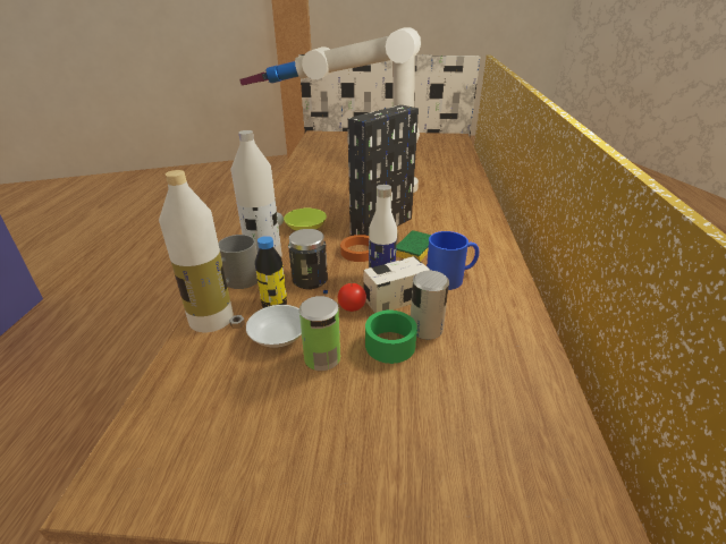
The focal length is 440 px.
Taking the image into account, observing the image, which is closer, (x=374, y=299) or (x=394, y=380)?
(x=394, y=380)

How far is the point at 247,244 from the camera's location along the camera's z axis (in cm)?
100.7

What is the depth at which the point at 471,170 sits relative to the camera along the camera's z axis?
1.612 metres

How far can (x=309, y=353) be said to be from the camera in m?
0.750

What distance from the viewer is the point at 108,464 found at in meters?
0.622

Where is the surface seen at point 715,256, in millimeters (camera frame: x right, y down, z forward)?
(399, -17, 494)

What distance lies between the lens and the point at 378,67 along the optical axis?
189.5 cm

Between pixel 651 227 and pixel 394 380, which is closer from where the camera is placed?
pixel 651 227

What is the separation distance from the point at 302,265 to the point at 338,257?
0.562 ft

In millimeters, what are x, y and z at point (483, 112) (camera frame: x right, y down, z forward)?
(516, -681, 1861)

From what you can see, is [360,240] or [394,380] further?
[360,240]

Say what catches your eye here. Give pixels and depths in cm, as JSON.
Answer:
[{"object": "can", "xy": [320, 332], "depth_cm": 71.7}, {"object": "jar", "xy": [307, 258], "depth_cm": 93.0}]

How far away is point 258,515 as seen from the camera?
56.1 cm

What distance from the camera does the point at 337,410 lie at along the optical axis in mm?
699

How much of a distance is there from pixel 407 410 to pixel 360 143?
62.4 centimetres

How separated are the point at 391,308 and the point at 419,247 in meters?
0.235

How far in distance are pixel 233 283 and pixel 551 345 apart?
0.676 m

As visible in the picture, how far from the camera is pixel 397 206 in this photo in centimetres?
120.0
